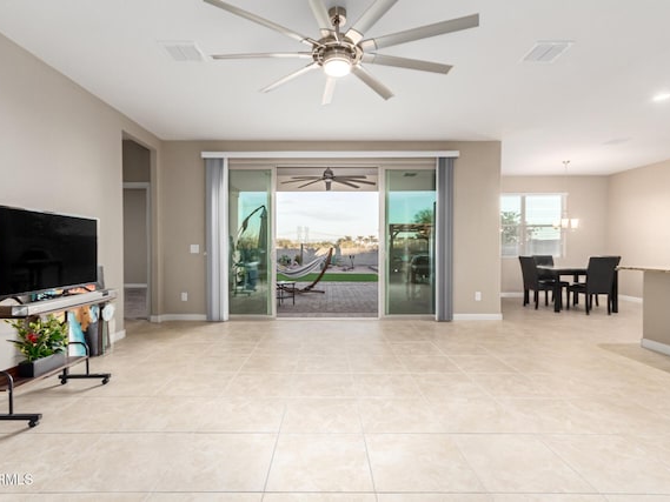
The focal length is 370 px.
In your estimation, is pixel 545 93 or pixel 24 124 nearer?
pixel 24 124

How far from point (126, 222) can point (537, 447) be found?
8.31 m

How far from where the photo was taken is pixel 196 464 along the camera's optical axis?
1.73m

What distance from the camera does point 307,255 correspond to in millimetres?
11561

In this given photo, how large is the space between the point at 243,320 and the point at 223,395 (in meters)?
2.63

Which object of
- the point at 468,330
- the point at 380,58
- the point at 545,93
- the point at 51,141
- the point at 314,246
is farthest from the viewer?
the point at 314,246

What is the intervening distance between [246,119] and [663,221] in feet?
23.6

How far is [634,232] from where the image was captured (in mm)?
7126

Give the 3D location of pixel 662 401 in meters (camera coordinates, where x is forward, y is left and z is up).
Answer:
(2.51, -2.18, -1.01)

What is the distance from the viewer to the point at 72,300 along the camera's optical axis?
244cm

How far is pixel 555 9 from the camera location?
91.5 inches

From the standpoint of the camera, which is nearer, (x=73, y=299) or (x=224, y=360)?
(x=73, y=299)

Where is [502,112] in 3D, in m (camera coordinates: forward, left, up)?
(4.10, -1.84, 1.53)

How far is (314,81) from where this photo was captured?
3.31 meters

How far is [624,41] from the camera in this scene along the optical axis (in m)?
2.68

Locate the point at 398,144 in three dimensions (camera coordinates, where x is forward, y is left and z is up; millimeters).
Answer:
(5152, -884, 1496)

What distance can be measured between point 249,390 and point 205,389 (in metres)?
0.32

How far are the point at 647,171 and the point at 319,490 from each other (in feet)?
26.8

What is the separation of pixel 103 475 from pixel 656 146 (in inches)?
295

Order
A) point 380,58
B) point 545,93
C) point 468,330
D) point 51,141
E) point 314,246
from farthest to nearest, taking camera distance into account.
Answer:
point 314,246
point 468,330
point 545,93
point 51,141
point 380,58

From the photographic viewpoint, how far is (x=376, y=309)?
240 inches

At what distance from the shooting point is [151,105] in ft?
12.5

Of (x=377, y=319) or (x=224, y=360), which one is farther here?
(x=377, y=319)
